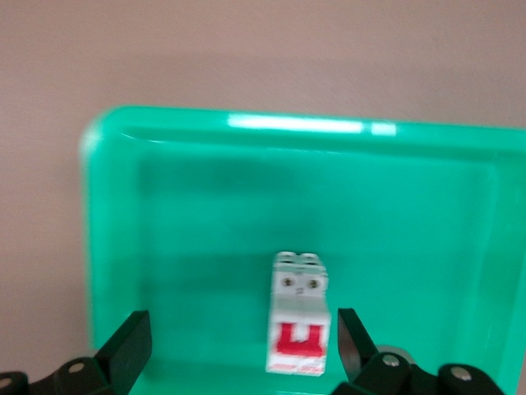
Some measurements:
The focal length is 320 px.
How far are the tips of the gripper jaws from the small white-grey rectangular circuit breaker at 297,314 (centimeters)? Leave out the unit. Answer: 5
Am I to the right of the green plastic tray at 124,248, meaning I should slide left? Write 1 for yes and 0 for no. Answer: 1
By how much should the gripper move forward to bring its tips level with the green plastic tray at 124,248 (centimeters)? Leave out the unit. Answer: 9
